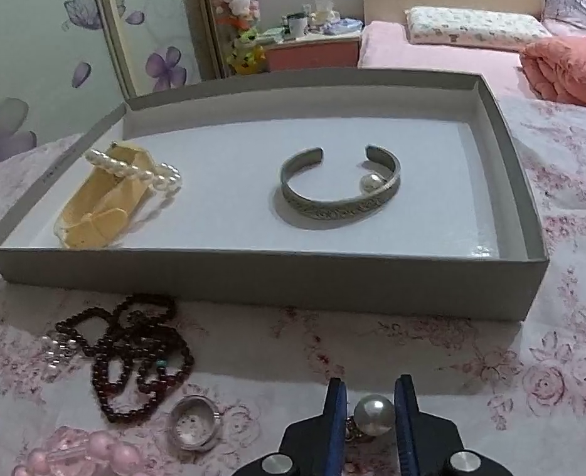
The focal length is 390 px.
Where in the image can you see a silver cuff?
[340,189]

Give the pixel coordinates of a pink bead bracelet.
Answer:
[77,468]

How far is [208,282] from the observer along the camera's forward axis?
0.158 metres

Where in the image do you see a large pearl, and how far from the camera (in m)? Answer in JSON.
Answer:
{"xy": [375, 415], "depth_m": 0.108}

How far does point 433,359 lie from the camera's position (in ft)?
0.426

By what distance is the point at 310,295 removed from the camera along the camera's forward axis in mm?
149

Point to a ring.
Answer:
[193,424]

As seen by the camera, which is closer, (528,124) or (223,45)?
(528,124)

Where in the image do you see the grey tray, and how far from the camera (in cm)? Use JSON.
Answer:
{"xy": [271, 277], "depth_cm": 14.6}

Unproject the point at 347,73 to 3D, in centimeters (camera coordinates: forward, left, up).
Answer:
(28.9, -3.8, 13.3)

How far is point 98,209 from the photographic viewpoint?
21.1 centimetres

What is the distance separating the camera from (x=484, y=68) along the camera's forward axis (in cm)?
119.2

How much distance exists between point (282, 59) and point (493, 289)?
75.32 inches

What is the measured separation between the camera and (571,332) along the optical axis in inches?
4.84

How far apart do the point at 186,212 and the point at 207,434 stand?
0.455ft

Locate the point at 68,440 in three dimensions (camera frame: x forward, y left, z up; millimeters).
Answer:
(132, 104, -81)

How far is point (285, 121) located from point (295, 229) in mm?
135

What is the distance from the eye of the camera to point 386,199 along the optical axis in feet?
0.660

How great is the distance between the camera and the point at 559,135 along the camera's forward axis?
0.240 meters

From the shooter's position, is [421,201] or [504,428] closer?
[504,428]

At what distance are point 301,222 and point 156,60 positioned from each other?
69.63 inches

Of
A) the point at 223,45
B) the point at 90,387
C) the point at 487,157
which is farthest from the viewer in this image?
the point at 223,45
